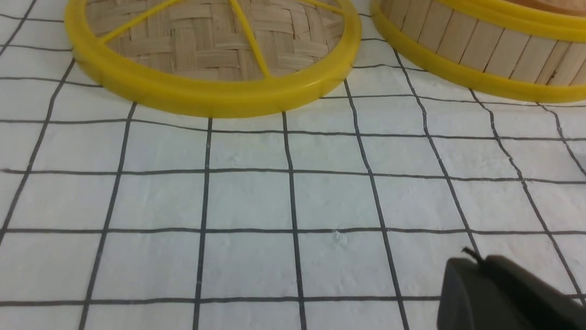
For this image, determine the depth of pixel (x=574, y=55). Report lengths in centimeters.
35 centimeters
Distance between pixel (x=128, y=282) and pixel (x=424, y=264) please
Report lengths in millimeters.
147 millimeters
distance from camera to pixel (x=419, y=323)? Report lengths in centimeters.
23 centimeters
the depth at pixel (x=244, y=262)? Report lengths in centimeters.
24 centimeters
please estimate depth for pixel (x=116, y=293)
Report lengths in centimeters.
22 centimeters
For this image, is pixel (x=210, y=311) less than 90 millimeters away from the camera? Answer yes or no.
No
